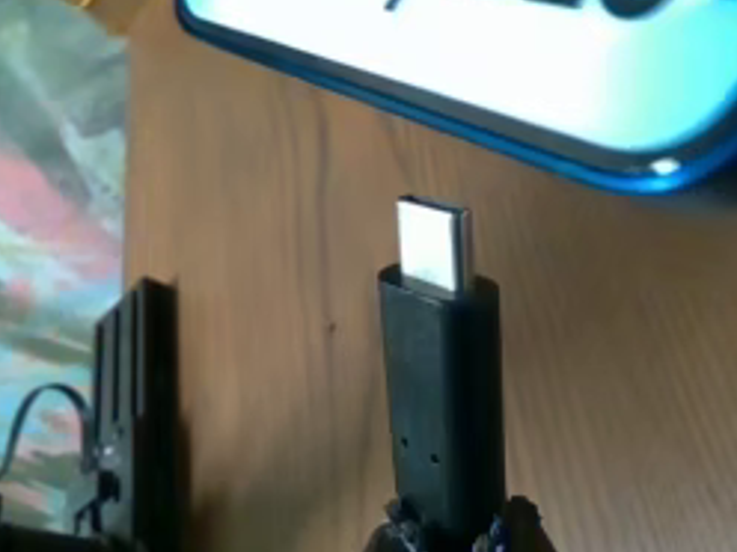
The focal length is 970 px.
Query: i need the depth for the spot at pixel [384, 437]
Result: Maybe 42.6 centimeters.
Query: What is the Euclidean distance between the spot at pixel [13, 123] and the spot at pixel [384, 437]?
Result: Close to 72.9 centimeters.
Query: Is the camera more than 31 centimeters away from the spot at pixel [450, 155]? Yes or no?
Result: yes
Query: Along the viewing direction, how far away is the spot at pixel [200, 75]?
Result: About 73.0 centimeters.
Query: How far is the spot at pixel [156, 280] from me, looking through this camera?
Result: Depth: 65.8 centimeters.
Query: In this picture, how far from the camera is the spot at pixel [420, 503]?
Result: 9.2 centimeters from the camera.
